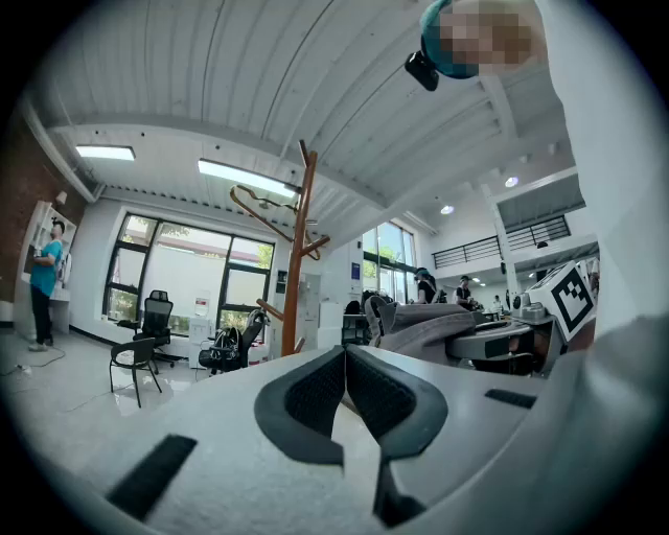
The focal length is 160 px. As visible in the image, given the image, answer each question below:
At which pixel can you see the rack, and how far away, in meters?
(298, 266), 0.408 meters

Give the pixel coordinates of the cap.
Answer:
[434, 325]

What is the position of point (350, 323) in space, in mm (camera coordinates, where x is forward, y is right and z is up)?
(2922, 270, -1079)

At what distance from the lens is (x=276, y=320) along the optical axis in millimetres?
2347

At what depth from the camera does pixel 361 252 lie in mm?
3578

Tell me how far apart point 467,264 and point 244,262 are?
5006 mm

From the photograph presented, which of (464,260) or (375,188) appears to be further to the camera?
(464,260)

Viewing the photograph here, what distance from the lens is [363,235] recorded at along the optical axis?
3719mm

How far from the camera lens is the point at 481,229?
2840 mm

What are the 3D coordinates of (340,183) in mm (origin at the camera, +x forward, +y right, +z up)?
(1867, 46, 1071)

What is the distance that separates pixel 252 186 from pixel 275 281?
1.535 metres

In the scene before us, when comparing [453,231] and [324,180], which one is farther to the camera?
[453,231]

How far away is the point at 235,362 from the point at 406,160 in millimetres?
3163

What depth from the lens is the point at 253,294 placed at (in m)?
2.792

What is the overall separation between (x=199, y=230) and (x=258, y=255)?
50.67 inches

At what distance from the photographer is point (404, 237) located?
14.090 ft

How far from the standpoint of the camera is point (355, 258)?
3.473 m

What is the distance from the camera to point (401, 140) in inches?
55.65
